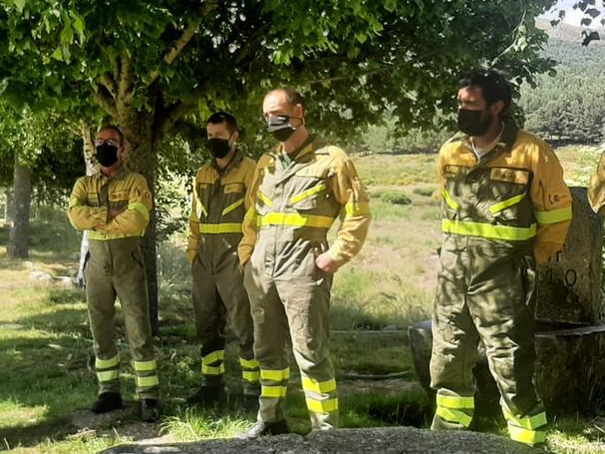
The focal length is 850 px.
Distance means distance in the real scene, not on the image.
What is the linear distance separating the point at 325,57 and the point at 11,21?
4408 mm

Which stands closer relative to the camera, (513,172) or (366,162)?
(513,172)

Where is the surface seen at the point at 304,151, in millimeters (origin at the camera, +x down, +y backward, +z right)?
(-497, -5640, 7)

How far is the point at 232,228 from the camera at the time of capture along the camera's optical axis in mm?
6828

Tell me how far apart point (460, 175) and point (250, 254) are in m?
1.66

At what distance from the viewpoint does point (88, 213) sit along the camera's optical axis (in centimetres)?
663

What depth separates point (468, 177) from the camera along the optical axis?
5.11 m

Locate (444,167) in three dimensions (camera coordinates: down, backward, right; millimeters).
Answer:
(-365, -5382, 854)

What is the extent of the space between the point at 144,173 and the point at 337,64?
2859 millimetres

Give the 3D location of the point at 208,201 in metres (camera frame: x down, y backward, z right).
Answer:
(-0.21, -6.90, -0.76)

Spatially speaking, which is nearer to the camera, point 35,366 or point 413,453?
point 413,453

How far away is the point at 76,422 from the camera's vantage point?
6.52 m

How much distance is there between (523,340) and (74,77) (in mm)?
4852

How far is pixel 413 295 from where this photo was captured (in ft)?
54.3

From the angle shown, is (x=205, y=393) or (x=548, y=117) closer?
(x=205, y=393)

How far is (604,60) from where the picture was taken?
34.2 ft

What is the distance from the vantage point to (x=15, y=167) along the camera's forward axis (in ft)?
64.4

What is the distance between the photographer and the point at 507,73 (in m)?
10.1

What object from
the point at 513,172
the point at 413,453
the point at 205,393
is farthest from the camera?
the point at 205,393

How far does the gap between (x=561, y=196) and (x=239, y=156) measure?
9.01ft

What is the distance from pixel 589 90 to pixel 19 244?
46.4 ft

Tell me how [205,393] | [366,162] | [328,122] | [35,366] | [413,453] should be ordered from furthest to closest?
[366,162] → [328,122] → [35,366] → [205,393] → [413,453]

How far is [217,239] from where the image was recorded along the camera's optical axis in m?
6.89
